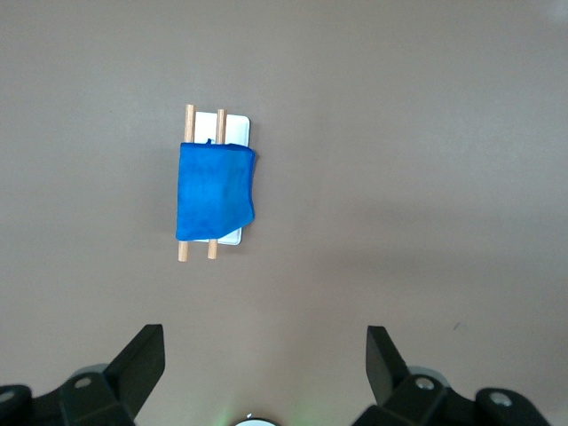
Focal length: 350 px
Along the camera's viewing axis, the blue towel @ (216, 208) is 55.0 cm out.
According to the wrist camera, the blue towel sits relative to the claw's center line at 4.2 cm up.
The off-center distance of the blue towel from the gripper centerline is 10.3 cm left.
